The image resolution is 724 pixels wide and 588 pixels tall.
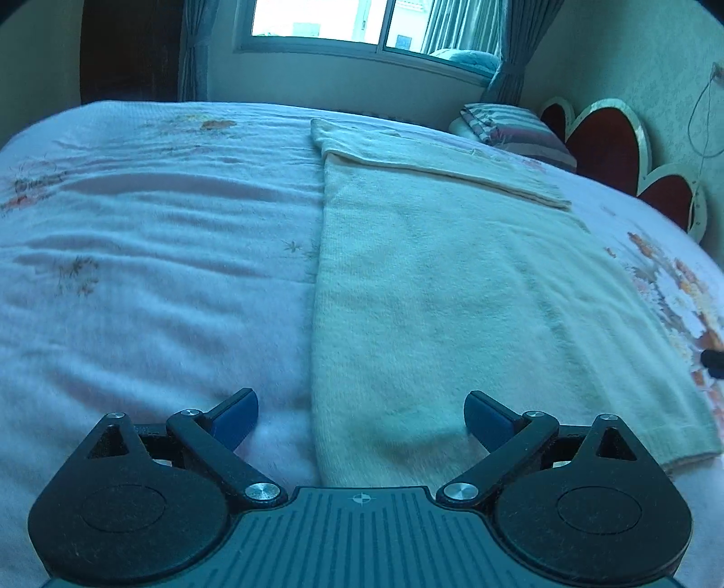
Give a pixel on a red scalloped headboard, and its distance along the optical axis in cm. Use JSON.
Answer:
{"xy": [607, 140], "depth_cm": 124.0}

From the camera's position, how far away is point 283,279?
0.739 ft

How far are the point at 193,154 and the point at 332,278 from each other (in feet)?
0.958

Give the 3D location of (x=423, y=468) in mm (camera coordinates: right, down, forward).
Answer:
(29, 72, 145)

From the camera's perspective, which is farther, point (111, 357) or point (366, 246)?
point (366, 246)

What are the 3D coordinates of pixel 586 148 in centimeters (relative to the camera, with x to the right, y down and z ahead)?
(124.0, -91.8, 140.6)

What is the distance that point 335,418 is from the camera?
0.158 m

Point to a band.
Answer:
(434,158)

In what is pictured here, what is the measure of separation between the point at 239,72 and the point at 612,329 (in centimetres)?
220.1

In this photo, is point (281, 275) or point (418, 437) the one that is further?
point (281, 275)

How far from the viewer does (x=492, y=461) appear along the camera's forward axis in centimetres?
7.3

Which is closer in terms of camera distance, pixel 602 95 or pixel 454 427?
pixel 454 427

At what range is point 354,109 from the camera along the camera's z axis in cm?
183.5

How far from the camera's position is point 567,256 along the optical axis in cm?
32.6

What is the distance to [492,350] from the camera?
20.4cm

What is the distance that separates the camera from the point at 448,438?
157 millimetres

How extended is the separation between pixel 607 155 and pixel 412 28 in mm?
2415

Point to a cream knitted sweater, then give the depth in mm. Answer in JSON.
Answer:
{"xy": [434, 281], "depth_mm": 246}

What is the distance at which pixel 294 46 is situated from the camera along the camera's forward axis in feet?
4.948

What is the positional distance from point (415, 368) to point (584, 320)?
175 millimetres
